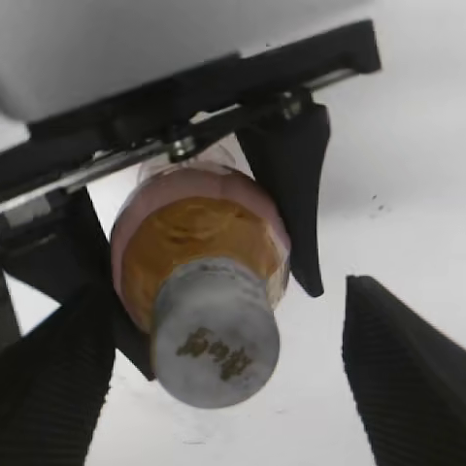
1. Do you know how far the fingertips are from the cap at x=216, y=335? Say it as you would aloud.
Three centimetres
